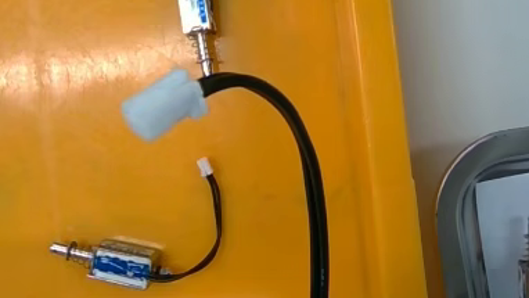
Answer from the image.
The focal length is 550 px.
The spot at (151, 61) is 0mm above the table.
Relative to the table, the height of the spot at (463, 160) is 26mm.
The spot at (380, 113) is 67mm above the table.
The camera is 272mm above the table.
